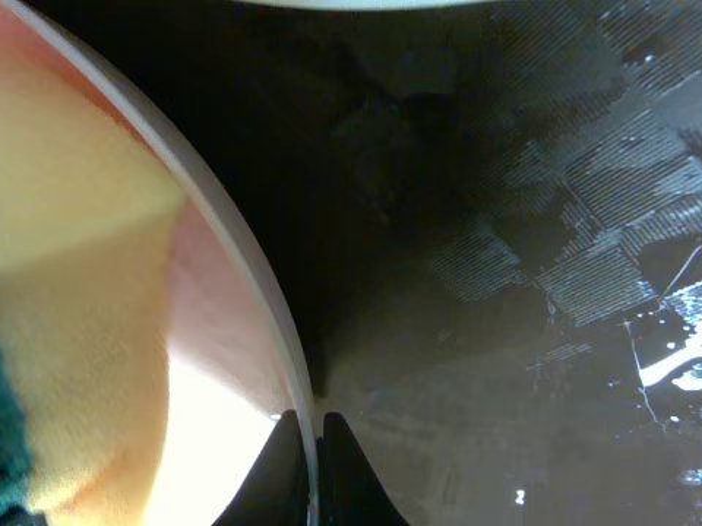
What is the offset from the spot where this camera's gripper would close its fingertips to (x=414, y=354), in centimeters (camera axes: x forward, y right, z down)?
(0.0, 2.0, -1.7)

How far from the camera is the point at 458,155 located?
0.07 meters

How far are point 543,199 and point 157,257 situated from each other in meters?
0.07

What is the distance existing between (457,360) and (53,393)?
72 mm

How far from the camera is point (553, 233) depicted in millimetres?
75

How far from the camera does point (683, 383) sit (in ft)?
0.26

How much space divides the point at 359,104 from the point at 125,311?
2.13 inches

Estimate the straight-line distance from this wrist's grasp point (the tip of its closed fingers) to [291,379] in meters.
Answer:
0.01

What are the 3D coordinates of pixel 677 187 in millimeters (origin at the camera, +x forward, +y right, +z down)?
(67, 44, -10)

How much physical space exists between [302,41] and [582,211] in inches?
1.94

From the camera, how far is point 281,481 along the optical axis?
0.213ft

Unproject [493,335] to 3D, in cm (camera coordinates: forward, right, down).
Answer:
(8.7, 2.5, 1.3)

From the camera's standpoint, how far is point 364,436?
111mm

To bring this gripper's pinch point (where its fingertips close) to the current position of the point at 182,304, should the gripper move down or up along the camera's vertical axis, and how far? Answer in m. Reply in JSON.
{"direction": "up", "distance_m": 0.026}

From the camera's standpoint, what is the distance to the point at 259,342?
9.6 cm

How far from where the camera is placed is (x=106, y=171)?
0.253 feet

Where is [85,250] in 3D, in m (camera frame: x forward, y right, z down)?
(0.076, -0.045, -0.002)

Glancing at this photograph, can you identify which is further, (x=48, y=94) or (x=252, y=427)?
(x=252, y=427)

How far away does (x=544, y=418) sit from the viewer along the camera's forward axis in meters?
0.09

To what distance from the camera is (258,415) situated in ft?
0.34

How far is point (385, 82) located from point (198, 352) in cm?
6.4

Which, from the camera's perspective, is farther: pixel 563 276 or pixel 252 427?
pixel 252 427

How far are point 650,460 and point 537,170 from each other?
5.9 centimetres

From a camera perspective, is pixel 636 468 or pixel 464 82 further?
pixel 636 468

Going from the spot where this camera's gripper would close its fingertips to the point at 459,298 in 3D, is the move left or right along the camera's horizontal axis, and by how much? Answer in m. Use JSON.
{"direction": "right", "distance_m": 0.027}
